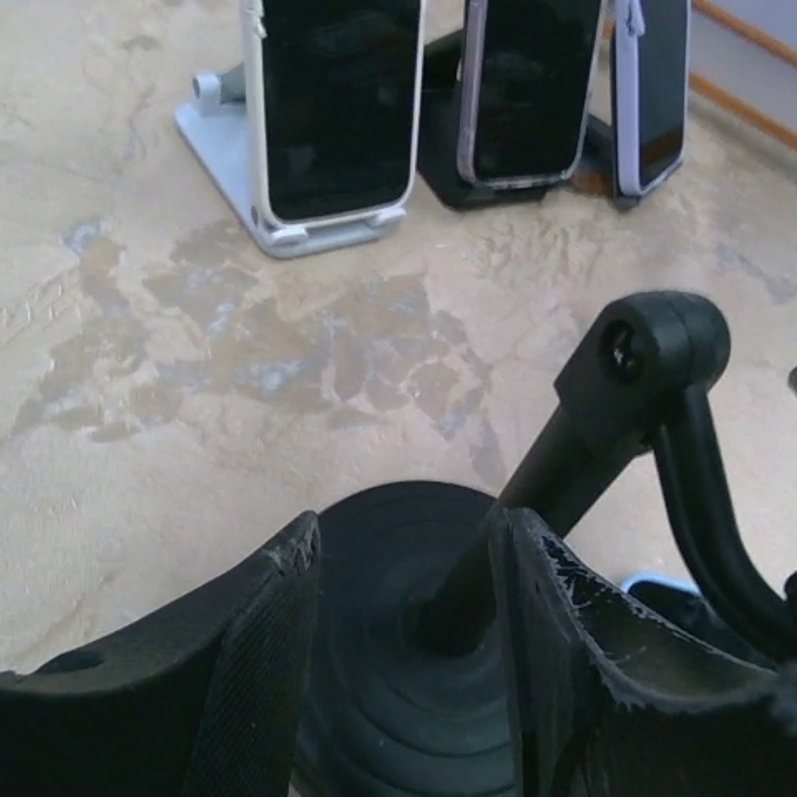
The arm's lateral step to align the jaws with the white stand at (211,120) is four inches left.
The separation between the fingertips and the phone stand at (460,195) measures ten inches.
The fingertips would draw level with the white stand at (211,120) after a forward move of ten inches.
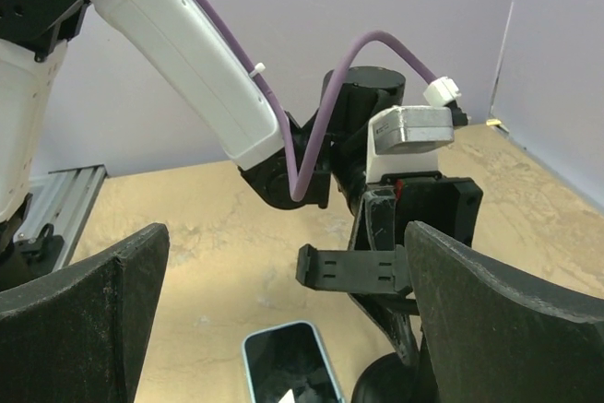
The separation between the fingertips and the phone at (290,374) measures eleven inches.
